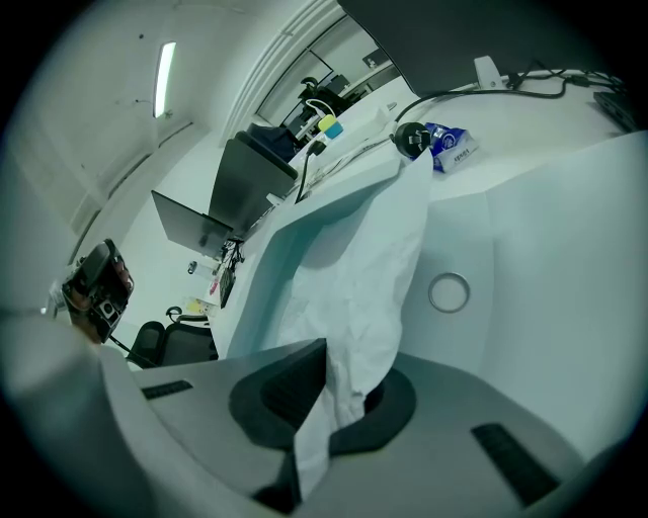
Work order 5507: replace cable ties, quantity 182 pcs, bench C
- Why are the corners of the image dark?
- The wide fisheye-style lens leaves the corners black.
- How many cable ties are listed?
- 182 pcs
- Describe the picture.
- A tilted fisheye view shows a gripper holding a crumpled white sheet over a pale bin, with a white desk, monitors and office chairs beyond.
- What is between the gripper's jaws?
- A white sheet, like paper or tissue
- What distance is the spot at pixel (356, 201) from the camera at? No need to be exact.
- 0.13 m
